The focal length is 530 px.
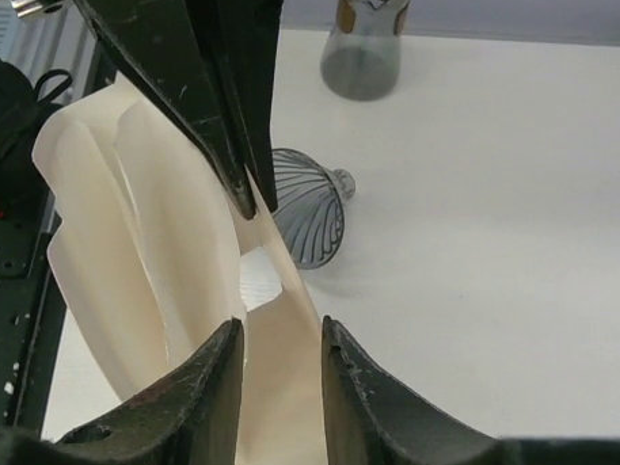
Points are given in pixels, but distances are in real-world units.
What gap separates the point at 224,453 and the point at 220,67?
3.81 inches

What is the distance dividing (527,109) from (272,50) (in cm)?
54.0

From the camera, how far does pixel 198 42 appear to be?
134mm

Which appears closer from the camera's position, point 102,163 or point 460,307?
point 102,163

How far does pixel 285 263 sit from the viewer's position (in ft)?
0.597

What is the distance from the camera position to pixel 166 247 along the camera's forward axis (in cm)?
18.4

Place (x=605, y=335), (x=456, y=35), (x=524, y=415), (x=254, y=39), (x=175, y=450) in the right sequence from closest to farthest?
1. (x=175, y=450)
2. (x=254, y=39)
3. (x=524, y=415)
4. (x=605, y=335)
5. (x=456, y=35)

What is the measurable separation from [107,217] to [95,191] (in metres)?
0.011

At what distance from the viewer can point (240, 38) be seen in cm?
13.7

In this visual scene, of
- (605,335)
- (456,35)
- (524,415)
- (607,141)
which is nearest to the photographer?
(524,415)

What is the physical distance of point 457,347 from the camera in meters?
0.466

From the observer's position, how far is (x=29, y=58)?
59.1 cm

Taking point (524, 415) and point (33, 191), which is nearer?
point (524, 415)

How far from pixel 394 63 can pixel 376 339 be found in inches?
11.99

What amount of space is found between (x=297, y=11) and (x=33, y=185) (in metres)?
0.415

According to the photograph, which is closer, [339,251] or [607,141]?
[339,251]

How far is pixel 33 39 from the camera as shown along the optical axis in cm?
60.6

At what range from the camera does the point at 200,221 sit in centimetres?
18.9

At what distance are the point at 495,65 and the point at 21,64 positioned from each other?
21.40 inches

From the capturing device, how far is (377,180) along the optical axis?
54.8cm

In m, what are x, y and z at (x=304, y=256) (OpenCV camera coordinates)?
(-0.005, 0.023, 0.494)

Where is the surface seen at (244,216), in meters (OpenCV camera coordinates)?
(-0.023, -0.006, 0.189)

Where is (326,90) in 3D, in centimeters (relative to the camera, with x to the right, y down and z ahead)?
(1.8, -15.8, 60.3)
